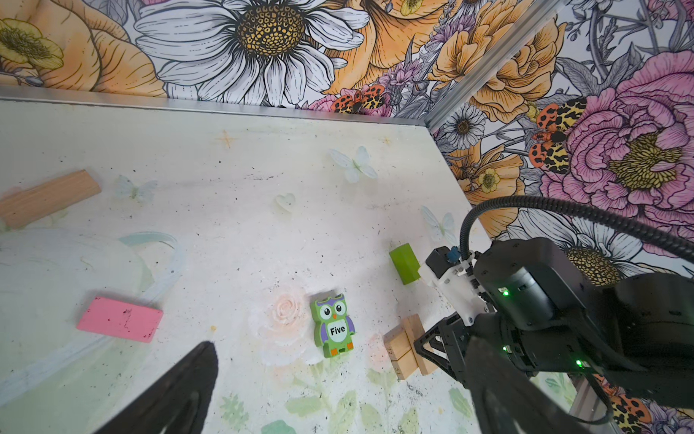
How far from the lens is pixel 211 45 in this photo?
1.217 feet

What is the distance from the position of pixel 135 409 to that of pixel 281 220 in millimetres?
342

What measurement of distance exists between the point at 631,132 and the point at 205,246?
0.790 metres

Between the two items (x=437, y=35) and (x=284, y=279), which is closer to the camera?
(x=284, y=279)

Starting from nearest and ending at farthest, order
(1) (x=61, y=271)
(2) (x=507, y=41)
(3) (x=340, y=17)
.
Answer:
(1) (x=61, y=271), (3) (x=340, y=17), (2) (x=507, y=41)

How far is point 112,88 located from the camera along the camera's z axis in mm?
368

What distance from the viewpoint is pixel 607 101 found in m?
0.529

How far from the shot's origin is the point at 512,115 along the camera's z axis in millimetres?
665

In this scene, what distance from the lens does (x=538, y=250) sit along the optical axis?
0.739 ft

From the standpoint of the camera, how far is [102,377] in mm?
239

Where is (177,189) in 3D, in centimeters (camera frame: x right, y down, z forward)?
(-22.9, -3.6, 34.4)

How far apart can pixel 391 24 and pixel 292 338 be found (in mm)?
518

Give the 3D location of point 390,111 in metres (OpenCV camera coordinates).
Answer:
(0.121, -0.274, 0.710)

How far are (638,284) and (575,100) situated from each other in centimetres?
52.5

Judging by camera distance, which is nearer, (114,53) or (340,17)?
(114,53)

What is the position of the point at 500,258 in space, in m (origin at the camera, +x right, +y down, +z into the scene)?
(0.149, 0.038, 0.253)

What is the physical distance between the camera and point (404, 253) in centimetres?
45.7

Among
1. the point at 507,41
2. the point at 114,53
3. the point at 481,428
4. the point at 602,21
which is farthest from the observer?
the point at 507,41

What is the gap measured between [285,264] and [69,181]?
0.256 meters

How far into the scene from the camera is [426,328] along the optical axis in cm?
44.9

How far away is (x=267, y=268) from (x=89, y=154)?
0.252 metres

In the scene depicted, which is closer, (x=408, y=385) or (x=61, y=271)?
(x=61, y=271)

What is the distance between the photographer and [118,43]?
32.3cm
